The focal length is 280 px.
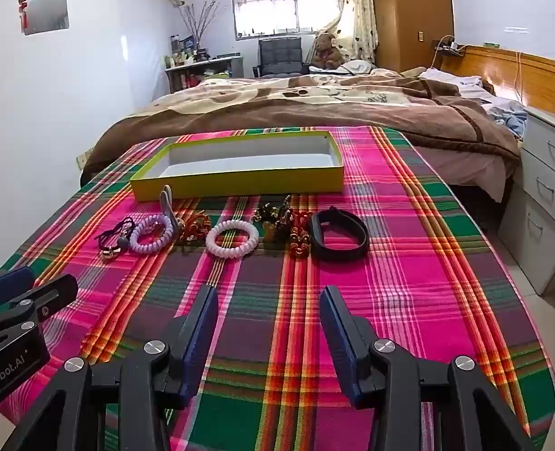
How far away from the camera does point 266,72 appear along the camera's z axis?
2579 millimetres

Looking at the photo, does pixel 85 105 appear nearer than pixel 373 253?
No

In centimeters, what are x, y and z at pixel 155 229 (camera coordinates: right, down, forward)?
(-13.9, 0.5, 29.7)

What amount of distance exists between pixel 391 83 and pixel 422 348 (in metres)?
1.500

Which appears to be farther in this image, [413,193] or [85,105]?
[85,105]

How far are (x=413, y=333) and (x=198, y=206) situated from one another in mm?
270

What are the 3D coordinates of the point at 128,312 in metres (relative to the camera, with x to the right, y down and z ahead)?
(-0.121, 0.071, 0.198)

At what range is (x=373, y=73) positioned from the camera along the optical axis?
1.499m

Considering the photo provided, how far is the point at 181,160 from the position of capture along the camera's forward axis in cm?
46.1

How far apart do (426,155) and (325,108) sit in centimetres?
40.3

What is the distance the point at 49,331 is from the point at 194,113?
3.169ft

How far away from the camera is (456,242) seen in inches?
9.42

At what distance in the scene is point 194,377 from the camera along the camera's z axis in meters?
0.075

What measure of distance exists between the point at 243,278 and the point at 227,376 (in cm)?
8.9

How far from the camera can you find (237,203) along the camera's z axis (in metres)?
0.329

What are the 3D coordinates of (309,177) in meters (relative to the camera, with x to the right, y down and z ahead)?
(0.037, -0.055, 0.324)

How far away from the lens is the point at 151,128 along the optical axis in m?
0.897

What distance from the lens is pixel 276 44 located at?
8.256 feet

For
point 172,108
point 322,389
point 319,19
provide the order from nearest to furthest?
point 322,389 → point 172,108 → point 319,19

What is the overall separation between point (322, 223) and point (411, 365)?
220 millimetres

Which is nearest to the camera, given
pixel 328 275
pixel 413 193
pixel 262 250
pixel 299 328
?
pixel 299 328

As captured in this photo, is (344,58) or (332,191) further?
(344,58)

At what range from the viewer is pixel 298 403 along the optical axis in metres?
0.138
